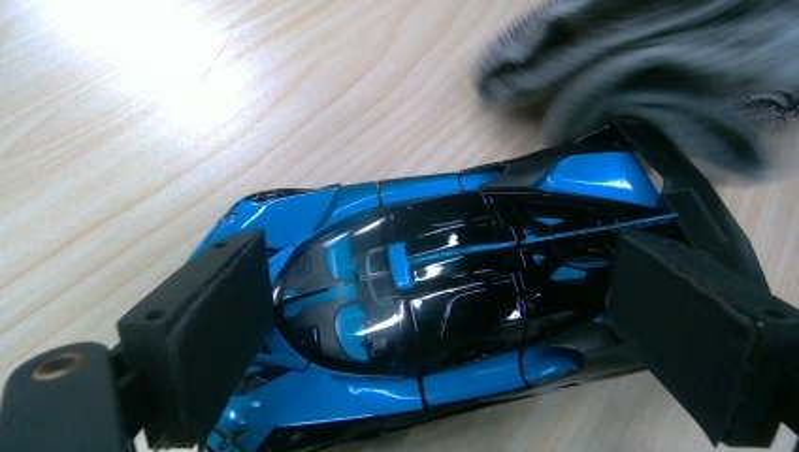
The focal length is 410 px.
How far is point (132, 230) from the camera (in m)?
0.133
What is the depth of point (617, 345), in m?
0.096
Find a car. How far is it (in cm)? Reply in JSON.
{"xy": [440, 275], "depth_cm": 9.3}
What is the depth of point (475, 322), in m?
0.092
